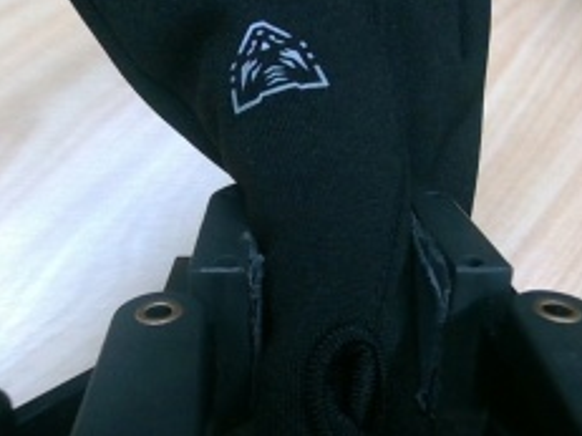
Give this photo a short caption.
Black fabric between gripper jaws
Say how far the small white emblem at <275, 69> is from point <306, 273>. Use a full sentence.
The direct distance between the small white emblem at <275, 69> and point <306, 273> works out to 4 centimetres.
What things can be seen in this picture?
There is a piece of black fabric with a small pale logo, a dark two-jawed gripper, and a light wood-grain surface.
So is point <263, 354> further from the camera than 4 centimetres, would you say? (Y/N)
Y
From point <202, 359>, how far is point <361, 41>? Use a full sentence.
Taking depth into account, point <202, 359> and point <361, 41> are 6 centimetres apart.
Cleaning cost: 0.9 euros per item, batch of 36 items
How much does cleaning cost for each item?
Cleaning costs 0.9 euros per item.
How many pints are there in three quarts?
There are six pints in three quarts.
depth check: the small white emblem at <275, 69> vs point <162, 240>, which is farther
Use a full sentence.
Out of the small white emblem at <275, 69> and point <162, 240>, the one further from the camera is point <162, 240>.
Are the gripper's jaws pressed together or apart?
Apart, with fabric between them
